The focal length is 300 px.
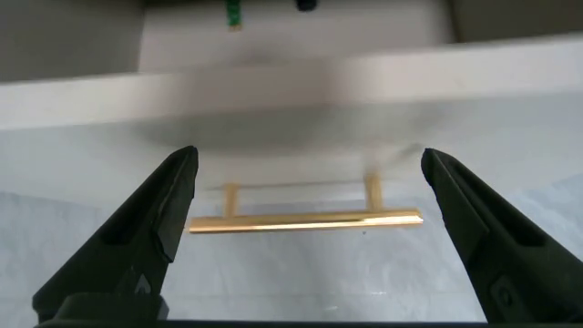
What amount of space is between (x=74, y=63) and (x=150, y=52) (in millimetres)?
109

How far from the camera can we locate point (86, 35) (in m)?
0.242

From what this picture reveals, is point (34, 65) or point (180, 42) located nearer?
point (34, 65)

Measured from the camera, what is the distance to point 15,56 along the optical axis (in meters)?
0.180

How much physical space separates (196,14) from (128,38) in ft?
0.252

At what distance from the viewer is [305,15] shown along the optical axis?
322mm

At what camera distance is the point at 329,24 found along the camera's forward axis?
319 mm

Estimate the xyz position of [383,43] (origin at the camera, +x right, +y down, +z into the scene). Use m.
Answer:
(0.098, -0.125, 0.310)

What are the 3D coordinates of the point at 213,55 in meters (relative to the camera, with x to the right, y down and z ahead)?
(-0.085, -0.119, 0.327)

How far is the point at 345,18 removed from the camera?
0.317 metres

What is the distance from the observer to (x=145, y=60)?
12.88 inches

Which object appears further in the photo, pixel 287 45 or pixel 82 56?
pixel 287 45

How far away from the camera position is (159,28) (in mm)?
330

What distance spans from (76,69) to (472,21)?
342mm

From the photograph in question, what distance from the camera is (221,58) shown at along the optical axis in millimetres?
327

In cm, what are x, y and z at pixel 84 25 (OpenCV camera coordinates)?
(-16.8, -11.2, 24.0)

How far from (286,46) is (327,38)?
0.147ft

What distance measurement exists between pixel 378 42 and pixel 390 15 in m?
0.032

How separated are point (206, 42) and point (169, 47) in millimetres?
42

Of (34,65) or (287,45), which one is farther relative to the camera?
(287,45)

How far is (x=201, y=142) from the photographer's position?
13.1 centimetres
